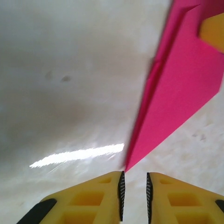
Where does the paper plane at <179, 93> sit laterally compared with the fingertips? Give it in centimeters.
3.9cm to the right
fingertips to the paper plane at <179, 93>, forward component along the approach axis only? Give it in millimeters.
roughly 86mm
